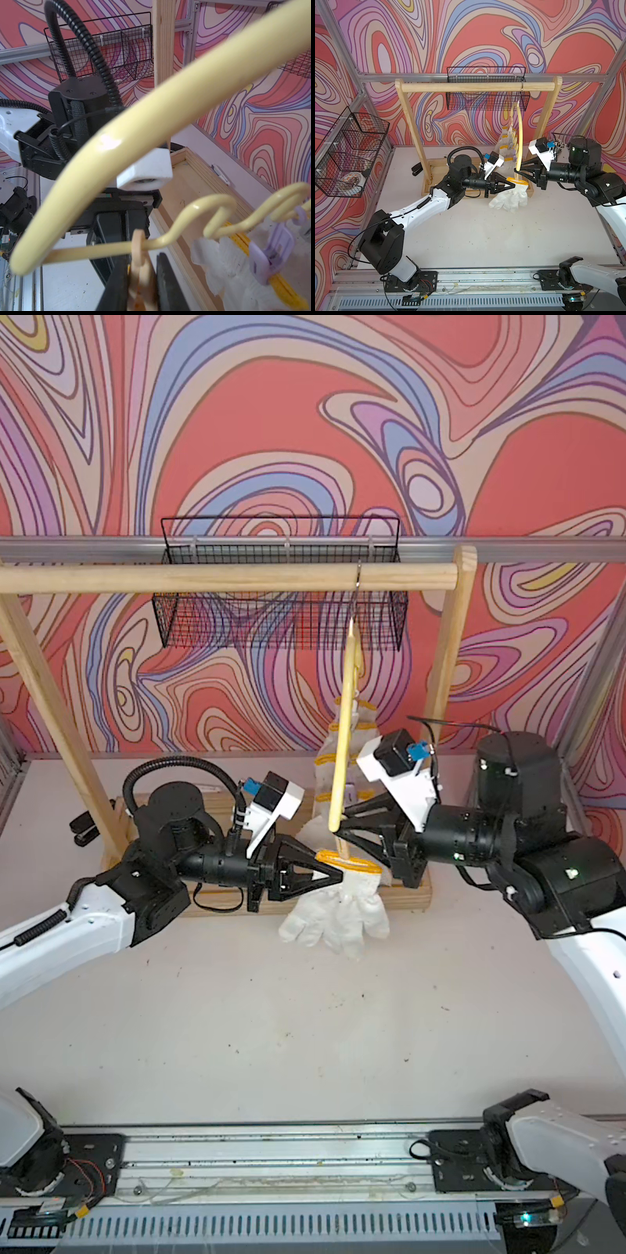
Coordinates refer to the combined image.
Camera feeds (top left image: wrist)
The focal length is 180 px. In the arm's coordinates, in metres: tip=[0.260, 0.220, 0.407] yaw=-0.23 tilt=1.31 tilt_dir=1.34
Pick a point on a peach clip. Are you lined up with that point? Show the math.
Peach clip: at (138, 251)
Going straight down, the gripper lands at: (145, 263)
Error right in the image ~ -0.002 m
Error up in the image ~ -0.005 m, after correcting for the viewing angle (in raw pixels, the point is above the landing spot)
Image right, in the arm's axes = (cos(yaw), sin(yaw)) = (cos(-0.23), sin(-0.23)) = (0.974, -0.228)
Image up, in the arm's axes = (-sin(yaw), cos(yaw)) = (0.228, 0.974)
Move = error right * image right + error up * image up = -0.002 * (0.974, -0.228) + (-0.005) * (0.228, 0.974) = (-0.003, -0.004) m
New position = tip + move = (0.260, 0.220) + (-0.003, -0.004) = (0.257, 0.216) m
Distance to move = sqrt((-0.003)**2 + (-0.004)**2) = 0.005 m
Lined up (within 0.02 m)? 0.005 < 0.02, so yes
